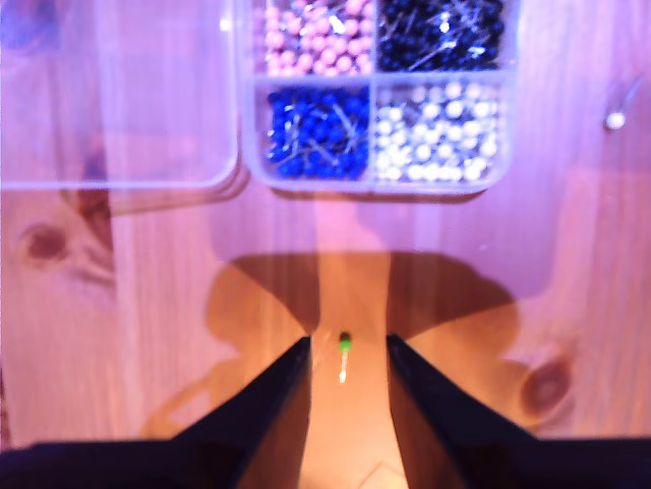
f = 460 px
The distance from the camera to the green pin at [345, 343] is 0.138 metres.
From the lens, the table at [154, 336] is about 0.148 metres away.
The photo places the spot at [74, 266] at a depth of 0.148 metres.
